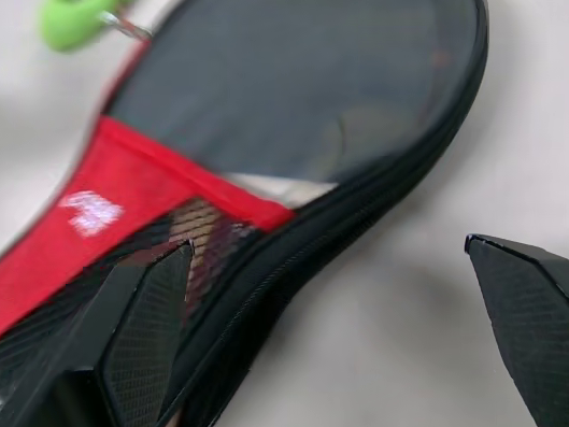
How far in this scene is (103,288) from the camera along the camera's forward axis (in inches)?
2.82

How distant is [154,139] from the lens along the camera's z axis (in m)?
0.205

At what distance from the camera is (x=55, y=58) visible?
28.2cm

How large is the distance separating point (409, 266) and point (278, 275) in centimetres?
4.6

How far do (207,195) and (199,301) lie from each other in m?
0.044

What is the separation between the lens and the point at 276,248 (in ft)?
0.497

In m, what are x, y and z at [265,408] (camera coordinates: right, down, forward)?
(-0.006, 0.065, 0.141)

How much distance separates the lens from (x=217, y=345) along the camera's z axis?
0.142m

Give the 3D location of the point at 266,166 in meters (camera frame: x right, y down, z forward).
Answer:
(-0.008, -0.020, 0.179)

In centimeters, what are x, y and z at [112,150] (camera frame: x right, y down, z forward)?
(-8.3, -3.1, 20.4)

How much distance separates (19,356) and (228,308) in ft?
0.266

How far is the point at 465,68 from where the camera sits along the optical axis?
169mm

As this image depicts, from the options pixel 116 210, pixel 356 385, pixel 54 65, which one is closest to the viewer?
pixel 356 385

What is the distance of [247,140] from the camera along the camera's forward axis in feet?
0.620

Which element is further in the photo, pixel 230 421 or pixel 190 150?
pixel 190 150

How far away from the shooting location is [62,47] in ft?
0.933

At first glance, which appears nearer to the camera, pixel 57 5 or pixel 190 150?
pixel 190 150

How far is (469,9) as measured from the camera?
0.586 feet

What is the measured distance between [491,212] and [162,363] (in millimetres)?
118

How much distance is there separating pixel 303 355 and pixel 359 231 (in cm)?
4.9

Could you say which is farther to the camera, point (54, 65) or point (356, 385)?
point (54, 65)

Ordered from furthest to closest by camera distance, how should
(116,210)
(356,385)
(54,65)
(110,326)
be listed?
(54,65), (116,210), (356,385), (110,326)
